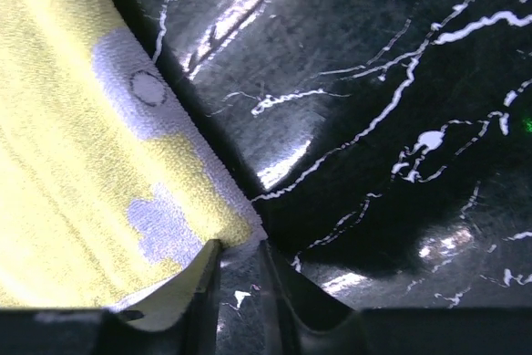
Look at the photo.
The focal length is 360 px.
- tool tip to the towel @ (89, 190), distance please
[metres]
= 0.080
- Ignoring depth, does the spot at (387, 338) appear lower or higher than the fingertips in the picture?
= lower
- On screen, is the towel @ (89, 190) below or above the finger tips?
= above
